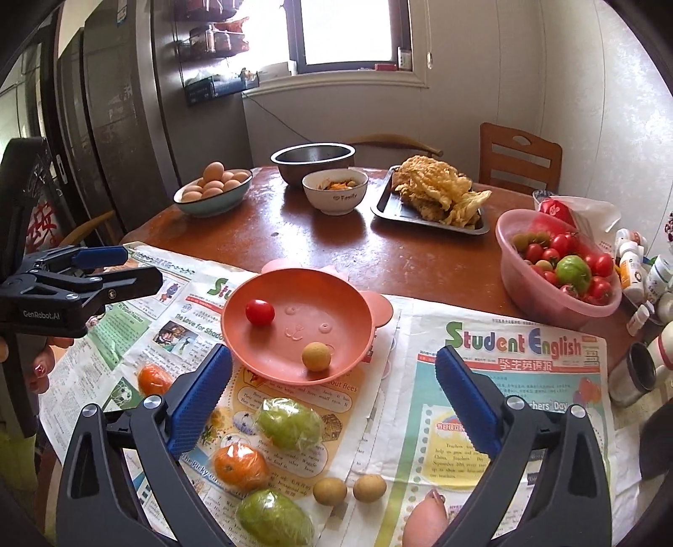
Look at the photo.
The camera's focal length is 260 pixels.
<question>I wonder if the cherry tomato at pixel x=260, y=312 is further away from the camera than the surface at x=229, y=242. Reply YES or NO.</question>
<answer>NO.</answer>
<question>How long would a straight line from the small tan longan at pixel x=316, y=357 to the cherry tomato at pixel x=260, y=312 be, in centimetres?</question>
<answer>Approximately 7.9 centimetres.</answer>
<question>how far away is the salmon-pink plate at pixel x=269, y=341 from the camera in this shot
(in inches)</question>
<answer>Approximately 9.8 inches.</answer>
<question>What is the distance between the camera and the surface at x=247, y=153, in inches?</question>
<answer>About 47.2 inches.</answer>
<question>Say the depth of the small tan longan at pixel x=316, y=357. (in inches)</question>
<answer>Its depth is about 8.3 inches.</answer>
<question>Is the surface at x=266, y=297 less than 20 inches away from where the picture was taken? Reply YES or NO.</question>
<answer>YES.</answer>
